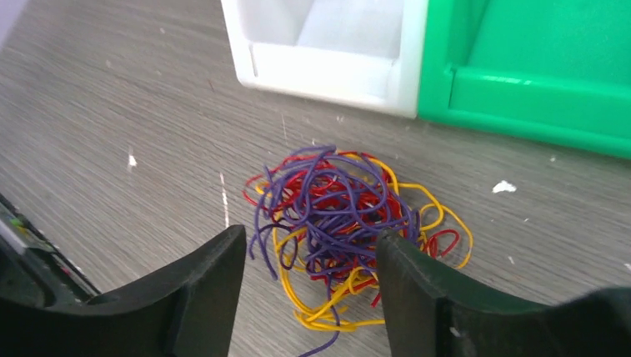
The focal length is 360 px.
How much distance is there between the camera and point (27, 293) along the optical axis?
0.300 metres

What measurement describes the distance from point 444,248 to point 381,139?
7.5cm

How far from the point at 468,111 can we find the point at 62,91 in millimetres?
399

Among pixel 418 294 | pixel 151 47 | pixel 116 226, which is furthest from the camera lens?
pixel 151 47

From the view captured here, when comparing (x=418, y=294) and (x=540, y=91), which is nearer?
(x=418, y=294)

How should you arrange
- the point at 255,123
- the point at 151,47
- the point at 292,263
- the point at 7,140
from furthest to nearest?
the point at 7,140
the point at 151,47
the point at 255,123
the point at 292,263

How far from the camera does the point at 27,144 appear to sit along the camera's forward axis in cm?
37.6

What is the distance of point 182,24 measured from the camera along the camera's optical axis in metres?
0.330

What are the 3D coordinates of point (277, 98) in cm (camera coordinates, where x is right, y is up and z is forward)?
(-2.7, 5.7, 26.3)

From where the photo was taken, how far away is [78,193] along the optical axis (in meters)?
0.322

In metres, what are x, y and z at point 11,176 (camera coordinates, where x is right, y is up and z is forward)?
(-0.317, 0.002, 0.372)

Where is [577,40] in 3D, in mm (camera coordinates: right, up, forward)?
(139, 73, 192)

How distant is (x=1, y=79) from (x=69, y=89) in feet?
0.476

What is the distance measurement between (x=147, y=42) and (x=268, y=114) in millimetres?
170

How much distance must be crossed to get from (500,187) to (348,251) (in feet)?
0.288

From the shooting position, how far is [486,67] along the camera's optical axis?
207 millimetres

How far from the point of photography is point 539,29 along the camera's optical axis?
0.662 feet

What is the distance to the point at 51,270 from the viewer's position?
30.9 cm

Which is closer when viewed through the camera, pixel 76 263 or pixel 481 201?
pixel 481 201

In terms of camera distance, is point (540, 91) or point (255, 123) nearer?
point (540, 91)

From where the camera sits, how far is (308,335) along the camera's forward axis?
0.677ft

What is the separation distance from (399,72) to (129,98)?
26.1 cm

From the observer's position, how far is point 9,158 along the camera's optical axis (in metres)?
0.383
